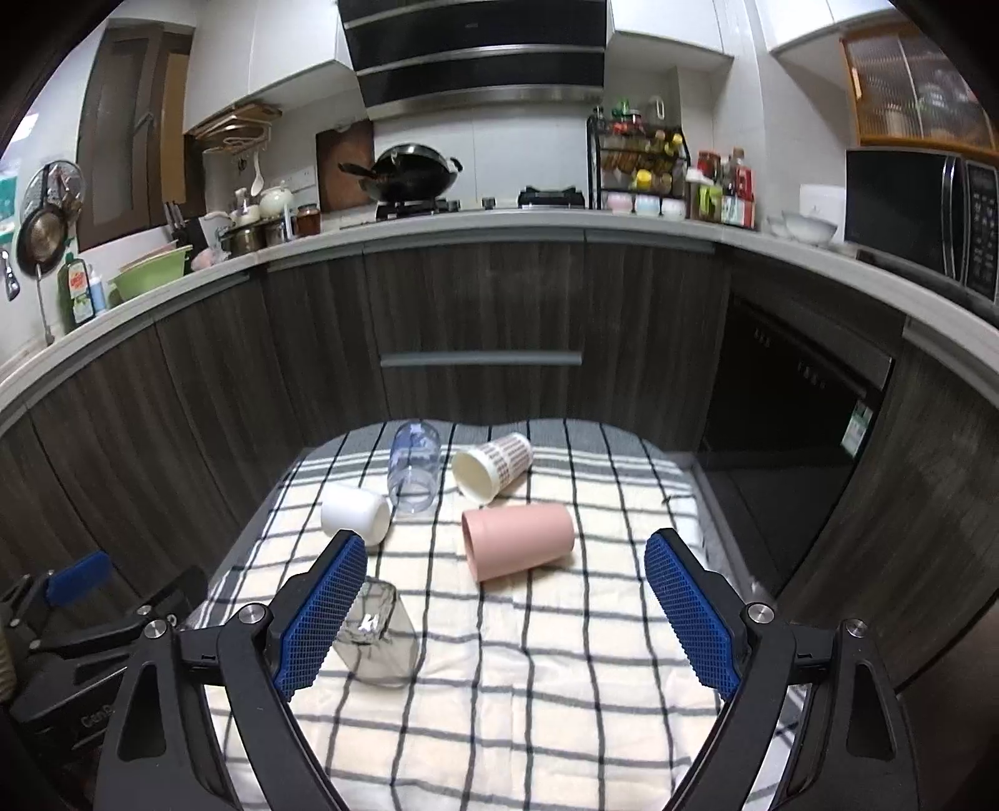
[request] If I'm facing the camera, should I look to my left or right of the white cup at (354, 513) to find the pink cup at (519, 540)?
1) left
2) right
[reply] 1) left
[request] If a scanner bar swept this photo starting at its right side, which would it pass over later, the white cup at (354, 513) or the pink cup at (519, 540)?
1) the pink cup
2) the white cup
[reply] 2) the white cup
